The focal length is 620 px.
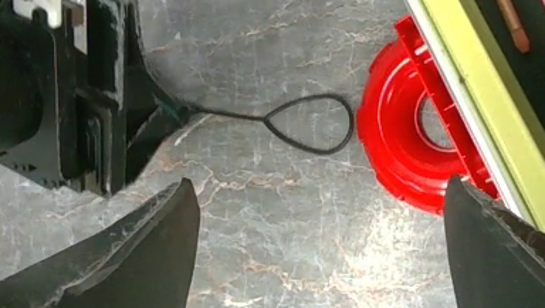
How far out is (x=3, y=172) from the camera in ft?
1.487

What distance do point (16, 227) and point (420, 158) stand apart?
29.5 centimetres

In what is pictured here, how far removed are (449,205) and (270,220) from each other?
0.205 meters

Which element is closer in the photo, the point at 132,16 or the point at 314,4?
the point at 132,16

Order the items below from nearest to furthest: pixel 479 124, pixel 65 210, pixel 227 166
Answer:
pixel 479 124
pixel 227 166
pixel 65 210

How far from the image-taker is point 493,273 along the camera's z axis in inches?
4.11

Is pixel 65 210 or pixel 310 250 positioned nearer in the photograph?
pixel 310 250

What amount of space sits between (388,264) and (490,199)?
0.188 meters

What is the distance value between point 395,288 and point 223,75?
0.155 metres

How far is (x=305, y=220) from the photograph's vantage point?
328mm

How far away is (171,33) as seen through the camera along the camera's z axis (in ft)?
1.261

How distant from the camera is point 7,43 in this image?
10.33 inches

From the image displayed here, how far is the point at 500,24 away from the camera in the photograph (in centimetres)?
26.0

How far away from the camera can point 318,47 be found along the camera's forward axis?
331mm

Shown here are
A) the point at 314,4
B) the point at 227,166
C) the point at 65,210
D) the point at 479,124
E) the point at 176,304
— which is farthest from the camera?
the point at 65,210

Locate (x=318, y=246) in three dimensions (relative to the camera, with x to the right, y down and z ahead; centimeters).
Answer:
(2.5, 4.8, 32.3)

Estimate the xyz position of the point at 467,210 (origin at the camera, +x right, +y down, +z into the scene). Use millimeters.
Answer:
(40, 12, 122)

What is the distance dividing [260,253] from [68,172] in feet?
0.363

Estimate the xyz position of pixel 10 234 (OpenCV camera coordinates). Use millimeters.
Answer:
(-180, 56, 445)

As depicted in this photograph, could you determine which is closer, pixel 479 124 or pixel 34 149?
pixel 479 124

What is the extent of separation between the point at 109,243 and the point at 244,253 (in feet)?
0.805

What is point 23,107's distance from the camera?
26.6 centimetres

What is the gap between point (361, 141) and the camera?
1.016 feet
